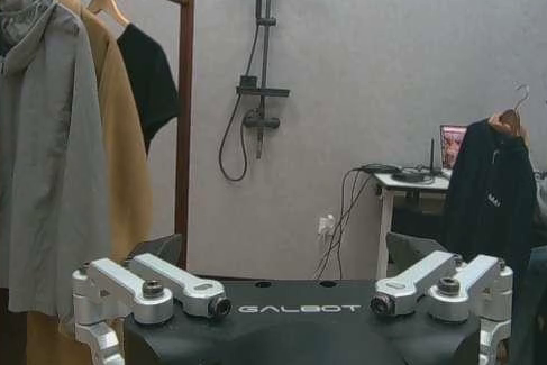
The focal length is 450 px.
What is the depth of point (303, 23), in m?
2.40
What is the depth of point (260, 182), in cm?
250.0
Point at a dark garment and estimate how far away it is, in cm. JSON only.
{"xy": [489, 212], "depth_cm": 152.5}
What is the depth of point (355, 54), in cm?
241.1
